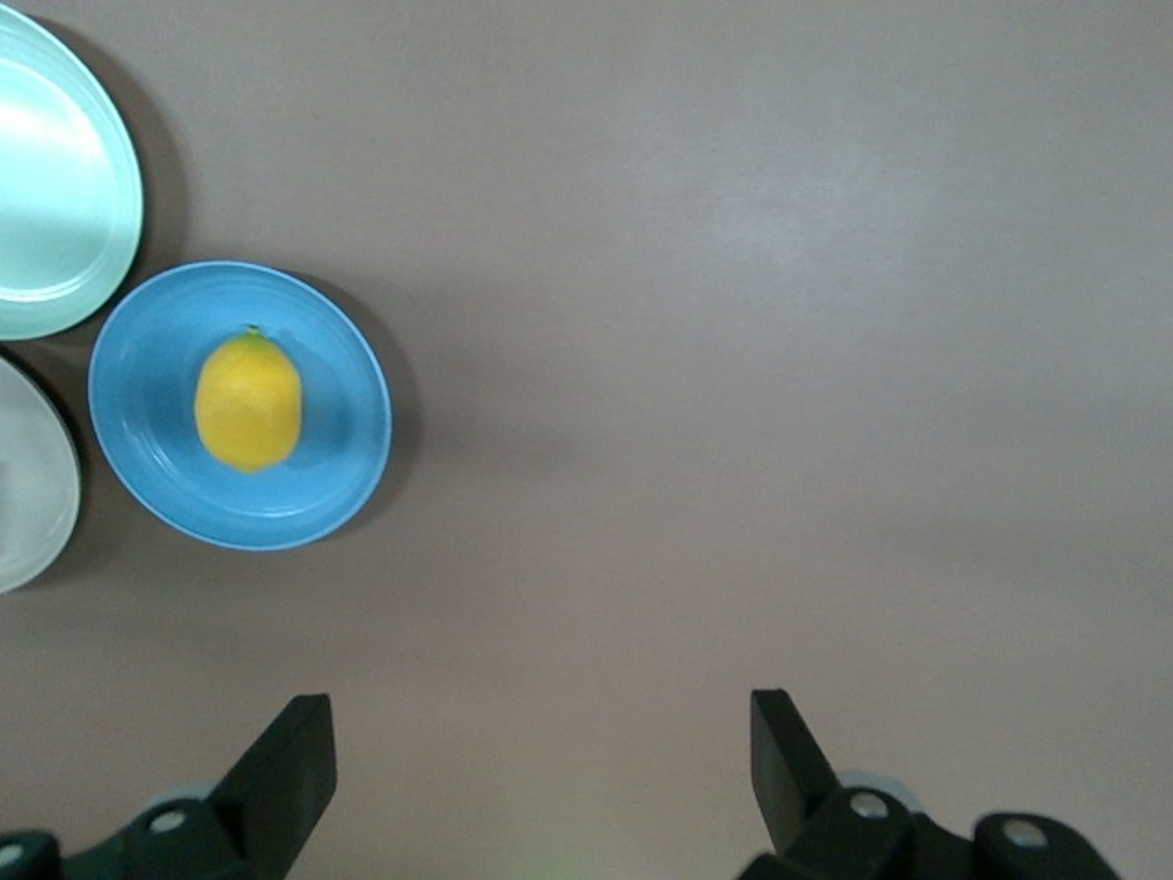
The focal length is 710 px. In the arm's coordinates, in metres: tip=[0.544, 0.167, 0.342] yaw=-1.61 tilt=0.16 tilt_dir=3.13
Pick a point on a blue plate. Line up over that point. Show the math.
Blue plate: at (339, 470)
Spot straight below the gripper: (567, 395)
Error right in the image ≈ -0.158 m
Error up in the image ≈ -0.047 m
Image right, in the arm's axes = (cos(yaw), sin(yaw)) = (cos(-1.61), sin(-1.61)) = (-0.039, -0.999)
Image up, in the arm's axes = (-sin(yaw), cos(yaw)) = (0.999, -0.039)
Move = error right × image right + error up × image up = -0.158 × (-0.039, -0.999) + (-0.047) × (0.999, -0.039) = (-0.041, 0.160) m
Target = tip + move = (0.544, 0.167) + (-0.041, 0.160) = (0.503, 0.327) m
Length of the move = √((-0.041)² + 0.160²) = 0.165 m
Already lined up (within 0.02 m)? 0.165 ≥ 0.02, so no
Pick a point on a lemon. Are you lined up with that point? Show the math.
Lemon: at (250, 398)
Spot straight below the gripper: (567, 395)
Error right in the image ≈ -0.192 m
Error up in the image ≈ 0.014 m
Image right, in the arm's axes = (cos(yaw), sin(yaw)) = (cos(-1.61), sin(-1.61)) = (-0.039, -0.999)
Image up, in the arm's axes = (-sin(yaw), cos(yaw)) = (0.999, -0.039)
Move = error right × image right + error up × image up = -0.192 × (-0.039, -0.999) + 0.014 × (0.999, -0.039) = (0.021, 0.191) m
Target = tip + move = (0.544, 0.167) + (0.021, 0.191) = (0.565, 0.358) m
Length of the move = √(0.021² + 0.191²) = 0.192 m
Lined up (within 0.02 m)? 0.192 ≥ 0.02, so no
